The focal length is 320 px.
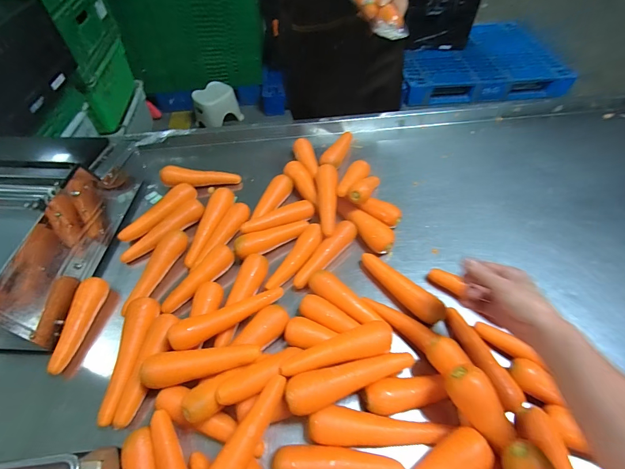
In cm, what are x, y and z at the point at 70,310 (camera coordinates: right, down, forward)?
(-41.0, 12.9, 54.9)

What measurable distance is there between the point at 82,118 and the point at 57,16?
0.502 metres

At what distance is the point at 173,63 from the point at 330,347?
2.393 m

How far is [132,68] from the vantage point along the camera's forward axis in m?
2.236

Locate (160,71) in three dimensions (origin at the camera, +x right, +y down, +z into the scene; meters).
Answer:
(-1.052, -1.128, 2.237)

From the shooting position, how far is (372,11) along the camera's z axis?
0.729m

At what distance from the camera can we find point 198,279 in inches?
23.50

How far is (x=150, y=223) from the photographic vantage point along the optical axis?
2.212 ft

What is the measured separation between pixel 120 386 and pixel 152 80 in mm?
2371

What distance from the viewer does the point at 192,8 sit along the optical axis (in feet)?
6.419

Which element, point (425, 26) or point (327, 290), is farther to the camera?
point (425, 26)

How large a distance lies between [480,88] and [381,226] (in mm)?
2130

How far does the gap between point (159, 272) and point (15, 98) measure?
2.970 ft

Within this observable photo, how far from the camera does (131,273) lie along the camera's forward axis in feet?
2.131

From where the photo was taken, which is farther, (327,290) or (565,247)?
(565,247)

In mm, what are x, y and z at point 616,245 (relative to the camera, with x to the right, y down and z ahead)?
(596, 22, 636)

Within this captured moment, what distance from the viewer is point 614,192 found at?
0.713 meters

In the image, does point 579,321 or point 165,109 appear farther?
point 165,109

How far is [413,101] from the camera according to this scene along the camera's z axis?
225.2cm

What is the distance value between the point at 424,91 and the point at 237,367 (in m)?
2.289

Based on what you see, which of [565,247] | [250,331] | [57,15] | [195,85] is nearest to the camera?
[250,331]

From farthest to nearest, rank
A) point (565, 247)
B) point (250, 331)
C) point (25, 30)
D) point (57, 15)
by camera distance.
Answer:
point (57, 15) → point (25, 30) → point (565, 247) → point (250, 331)

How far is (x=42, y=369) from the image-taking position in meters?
0.518
